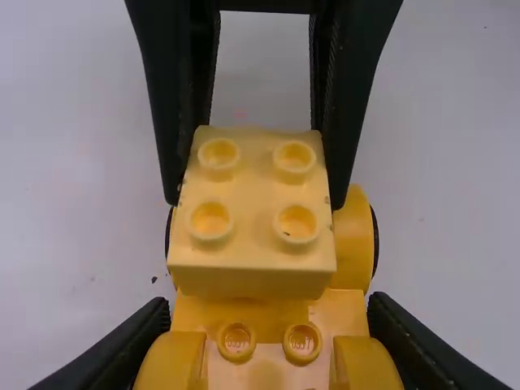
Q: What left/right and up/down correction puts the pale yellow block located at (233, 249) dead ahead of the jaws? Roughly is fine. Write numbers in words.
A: One centimetre left, three centimetres up
